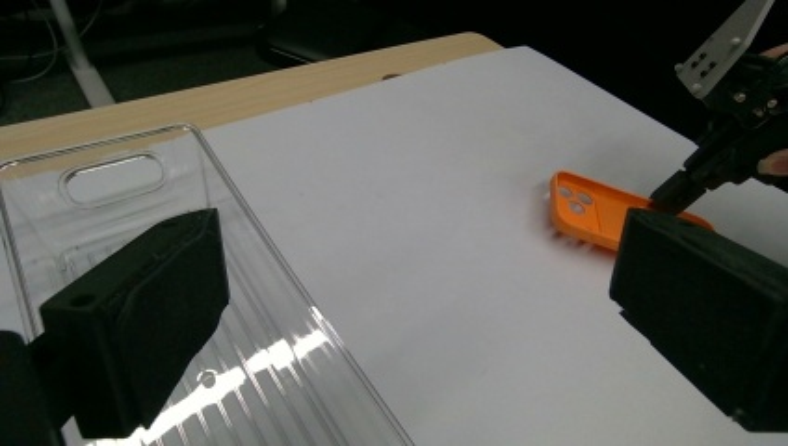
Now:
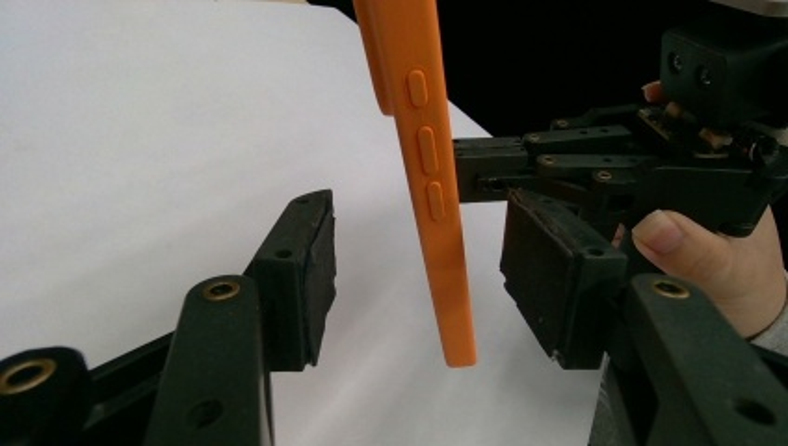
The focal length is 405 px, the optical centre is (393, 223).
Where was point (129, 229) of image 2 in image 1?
[452, 247]
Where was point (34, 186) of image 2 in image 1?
[395, 221]
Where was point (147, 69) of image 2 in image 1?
[421, 129]
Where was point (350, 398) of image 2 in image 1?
[630, 374]
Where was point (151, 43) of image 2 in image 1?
[416, 109]
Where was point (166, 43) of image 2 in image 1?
[425, 107]
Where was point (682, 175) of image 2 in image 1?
out of view
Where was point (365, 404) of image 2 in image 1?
[643, 379]
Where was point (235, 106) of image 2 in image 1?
[483, 149]
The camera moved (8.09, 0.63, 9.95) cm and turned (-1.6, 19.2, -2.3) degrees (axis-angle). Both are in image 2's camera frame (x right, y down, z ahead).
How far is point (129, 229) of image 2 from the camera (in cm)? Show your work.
Same point in image 1: (452, 247)
Lens distortion: small
Without the rotation = (452, 247) rotated by (1.6, -19.2, 2.3) degrees = (314, 235)
Shift in x = 314 − 129 = 185 px
Pixels from centre = 314 − 393 = -79 px
Depth = (focal length × move right − pixels from centre × move ahead) ÷ shift = (405 × 8.09 − (-79) × 9.95) ÷ 185 = (3276.45 − (-786.05)) ÷ 185 = 4062.5 ÷ 185 = 22.0 cm
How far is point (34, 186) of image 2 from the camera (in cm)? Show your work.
Same point in image 1: (395, 221)
Lens distortion: small
Without the rotation = (395, 221) rotated by (1.6, -19.2, 2.3) degrees = (255, 206)
Shift in x = 255 − 34 = 221 px
Pixels from centre = 255 − 393 = -138 px
Depth = (focal length × move right − pixels from centre × move ahead) ÷ shift = (405 × 8.09 − (-138) × 9.95) ÷ 221 = (3276.45 − (-1373.1)) ÷ 221 = 4649.55 ÷ 221 = 21.0 cm
